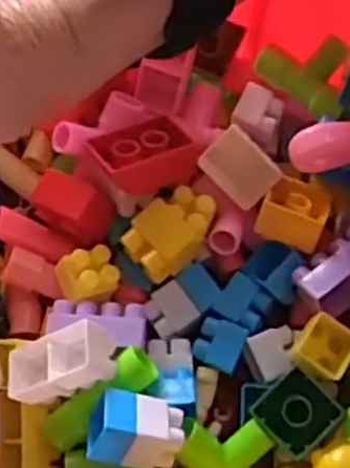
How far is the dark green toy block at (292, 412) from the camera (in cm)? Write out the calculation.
Endpoints: (269, 387), (323, 440)
Physical size: about 3.6 cm
Size in the image = sqrt((323 - 269)^2 + (440 - 387)^2) = 76 px
Focal length: about 790 px
Distance = focal length * physical size / size in the image = 790 * 3.6 / 76 = 37.4 cm
